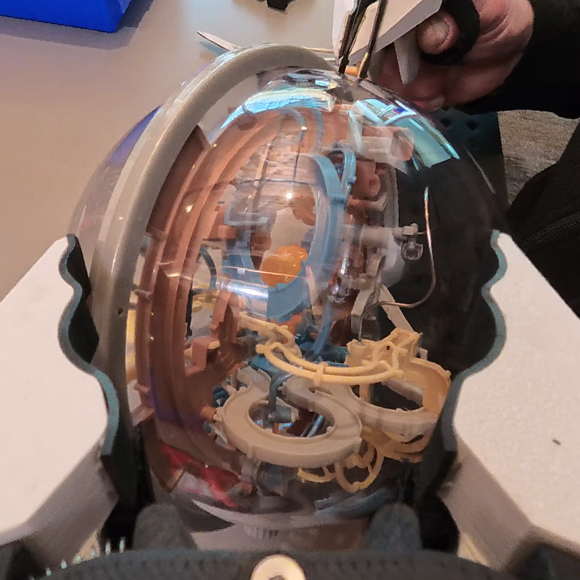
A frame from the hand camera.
1. For this image, is the spot at (200,149) less than 9.3 centimetres away from the camera? Write 1 for yes and 0 for no.
0
2. Tell me the distance between the camera and the spot at (310,461). In centimetres, please. A rough figure will do.
12 centimetres
3. Give me the range from the camera to the spot at (541,351). In centimetres, please. A rough figure will do.
9 centimetres
4. Which one's further back, the spot at (504,435) or the spot at (50,207)?
The spot at (50,207)
5. Depth to the spot at (408,569), please. In centimetres, please. A rough figure will do.
5 centimetres
6. Could you estimate how far the spot at (301,75) is from the camera? In centimetres, please. A rough figure will do.
16 centimetres
7. The spot at (408,569) and the spot at (310,461): distance? In centimetres, please. A rough figure will do.
7 centimetres
